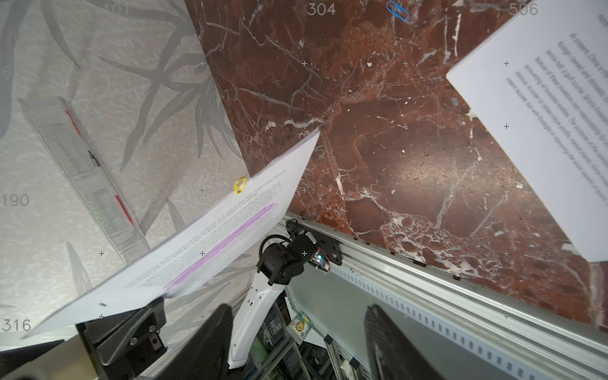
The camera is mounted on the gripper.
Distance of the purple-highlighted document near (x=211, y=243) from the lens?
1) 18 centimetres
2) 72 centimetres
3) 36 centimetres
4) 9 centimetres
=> 1
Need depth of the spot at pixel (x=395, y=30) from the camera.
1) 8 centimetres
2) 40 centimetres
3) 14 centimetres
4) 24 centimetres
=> 4
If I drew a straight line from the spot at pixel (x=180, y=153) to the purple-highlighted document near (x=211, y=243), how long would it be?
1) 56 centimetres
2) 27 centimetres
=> 1
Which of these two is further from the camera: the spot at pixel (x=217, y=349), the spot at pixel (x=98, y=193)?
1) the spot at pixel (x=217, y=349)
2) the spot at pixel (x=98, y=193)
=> 2
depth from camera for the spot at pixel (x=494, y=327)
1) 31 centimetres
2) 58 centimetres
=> 1
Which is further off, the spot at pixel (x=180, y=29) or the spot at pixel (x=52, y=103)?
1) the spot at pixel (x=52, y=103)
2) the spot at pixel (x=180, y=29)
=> 2
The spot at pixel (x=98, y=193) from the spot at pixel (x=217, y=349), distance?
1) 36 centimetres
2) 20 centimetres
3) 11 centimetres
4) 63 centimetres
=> 4
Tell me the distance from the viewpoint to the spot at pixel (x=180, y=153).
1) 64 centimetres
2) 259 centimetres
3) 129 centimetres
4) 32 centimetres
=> 1
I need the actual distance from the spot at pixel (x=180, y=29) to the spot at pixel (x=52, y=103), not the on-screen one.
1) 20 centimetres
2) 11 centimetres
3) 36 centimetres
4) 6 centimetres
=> 3
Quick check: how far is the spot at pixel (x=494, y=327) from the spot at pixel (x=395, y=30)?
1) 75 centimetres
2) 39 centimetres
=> 2
